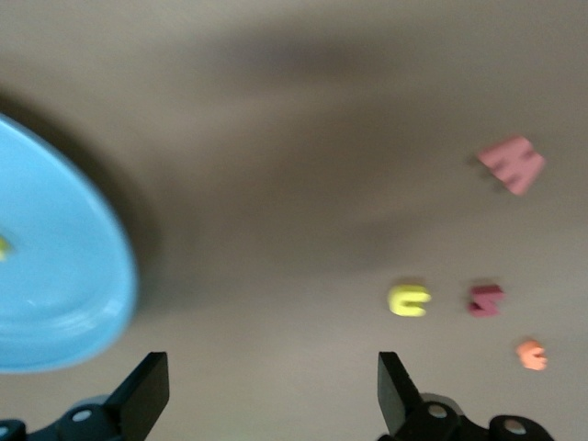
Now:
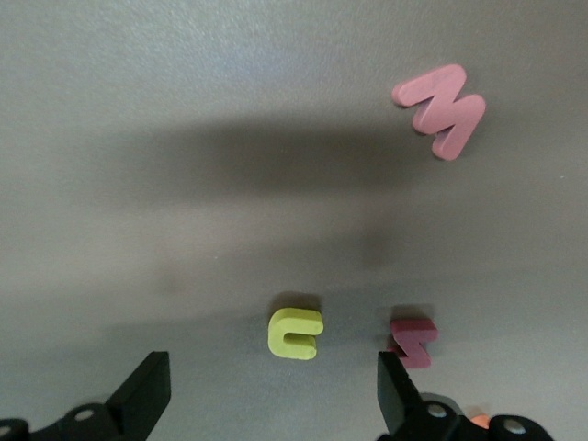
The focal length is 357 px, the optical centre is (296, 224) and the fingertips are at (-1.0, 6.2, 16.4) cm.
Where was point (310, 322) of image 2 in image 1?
[419, 294]
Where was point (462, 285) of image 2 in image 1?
[522, 263]
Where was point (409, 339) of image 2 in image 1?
[483, 299]
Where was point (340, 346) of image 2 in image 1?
[437, 305]
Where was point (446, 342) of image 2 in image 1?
[508, 298]
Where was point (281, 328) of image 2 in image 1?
[399, 298]
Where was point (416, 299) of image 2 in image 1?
[489, 273]
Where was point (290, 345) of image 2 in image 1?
[406, 308]
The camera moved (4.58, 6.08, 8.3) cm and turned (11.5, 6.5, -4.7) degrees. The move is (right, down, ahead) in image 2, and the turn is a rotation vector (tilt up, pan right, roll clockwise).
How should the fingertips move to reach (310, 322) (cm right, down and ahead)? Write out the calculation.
In image 1: (419, 294)
Lens distortion: small
Without the rotation = (419, 294) rotated by (-11.5, -6.5, 4.7) degrees = (372, 378)
Disparity in x = 372 - 310 = 62 px
Pixels from centre = 372 - 296 = 76 px
Depth = (focal length · move right - pixels from centre · move ahead) / disparity = (357 · 4.58 - 76 · 8.3) / 62 = (1635.06 - 630.8) / 62 = 1004.26 / 62 = 16.2 cm
Right of the camera = (x - centre x) · depth / focal length = (310 - 296) · 16.2 / 357 = 0.6 cm
Down from the camera = (y - centre y) · depth / focal length = (322 - 224) · 16.2 / 357 = 4.4 cm
Offset = (right, down, depth) - fingertips = (0.6, 4.4, 16.2) - (-1.0, 6.2, 16.4) = (1.6, -1.8, -0.2) cm
Would closing now pinch that exact spot? maybe
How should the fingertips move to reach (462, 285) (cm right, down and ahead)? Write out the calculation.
In image 1: (522, 263)
Lens distortion: small
Without the rotation = (522, 263) rotated by (-11.5, -6.5, 4.7) degrees = (471, 350)
Disparity in y = 350 - 285 = 65 px
Pixels from centre = 350 - 224 = 126 px
Depth = (focal length · move down - pixels from centre · move ahead) / disparity = (357 · 6.08 - 126 · 8.3) / 65 = (2170.56 - 1045.8) / 65 = 1124.76 / 65 = 17.3 cm
Right of the camera = (x - centre x) · depth / focal length = (462 - 296) · 17.3 / 357 = 8.0 cm
Down from the camera = (y - centre y) · depth / focal length = (285 - 224) · 17.3 / 357 = 3.0 cm
Offset = (right, down, depth) - fingertips = (8.0, 3.0, 17.3) - (-1.0, 6.2, 16.4) = (9.0, -3.2, 0.9) cm
Would closing now pinch that exact spot? no
